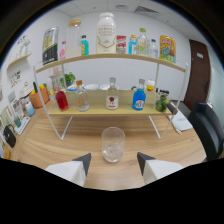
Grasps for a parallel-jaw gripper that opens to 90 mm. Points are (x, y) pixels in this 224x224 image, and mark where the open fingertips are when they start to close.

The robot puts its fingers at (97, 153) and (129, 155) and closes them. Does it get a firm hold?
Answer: No

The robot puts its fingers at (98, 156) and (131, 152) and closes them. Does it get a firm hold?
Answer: No

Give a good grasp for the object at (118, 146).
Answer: [[98, 140], [127, 141]]

